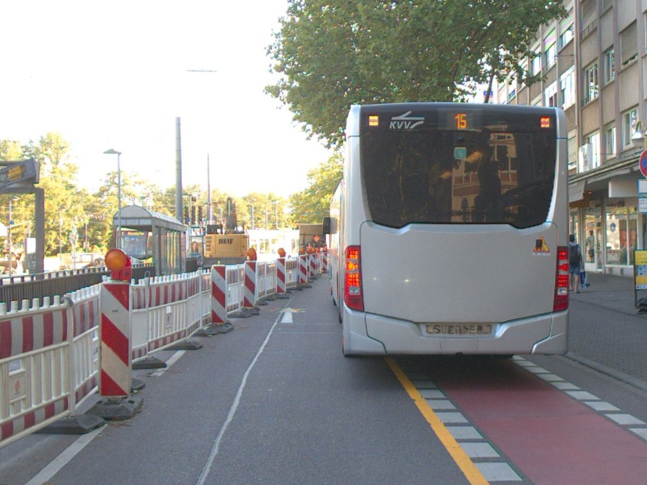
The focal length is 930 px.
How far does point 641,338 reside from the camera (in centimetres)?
1510

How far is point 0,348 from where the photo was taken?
664cm

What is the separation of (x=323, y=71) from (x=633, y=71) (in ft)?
39.1

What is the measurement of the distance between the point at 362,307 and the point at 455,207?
140cm

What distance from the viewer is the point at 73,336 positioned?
8.09 meters

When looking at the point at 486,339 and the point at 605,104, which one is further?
the point at 605,104

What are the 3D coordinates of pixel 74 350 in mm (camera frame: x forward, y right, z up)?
(8220, -2152, -889)

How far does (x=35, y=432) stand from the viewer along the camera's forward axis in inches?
287

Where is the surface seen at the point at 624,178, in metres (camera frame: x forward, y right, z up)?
(29.25, 9.64, 1.96)

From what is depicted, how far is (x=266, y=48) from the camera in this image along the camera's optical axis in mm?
35053

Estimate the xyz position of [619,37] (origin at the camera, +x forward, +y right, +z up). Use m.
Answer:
(33.77, 10.94, 7.24)

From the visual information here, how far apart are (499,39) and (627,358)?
20.1 metres

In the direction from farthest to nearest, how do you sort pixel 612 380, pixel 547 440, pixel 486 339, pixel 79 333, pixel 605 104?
pixel 605 104
pixel 612 380
pixel 486 339
pixel 79 333
pixel 547 440

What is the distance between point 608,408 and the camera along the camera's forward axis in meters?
8.84

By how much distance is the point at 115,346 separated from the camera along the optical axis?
883 cm

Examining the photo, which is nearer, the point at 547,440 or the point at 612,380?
the point at 547,440

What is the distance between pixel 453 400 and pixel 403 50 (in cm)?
2466

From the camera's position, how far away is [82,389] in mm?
8336

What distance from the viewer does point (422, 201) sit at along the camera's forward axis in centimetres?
979

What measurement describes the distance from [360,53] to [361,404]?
2708cm

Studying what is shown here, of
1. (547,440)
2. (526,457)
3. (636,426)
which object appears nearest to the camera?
(526,457)

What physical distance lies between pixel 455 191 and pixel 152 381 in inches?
160

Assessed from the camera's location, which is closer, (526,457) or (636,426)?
(526,457)
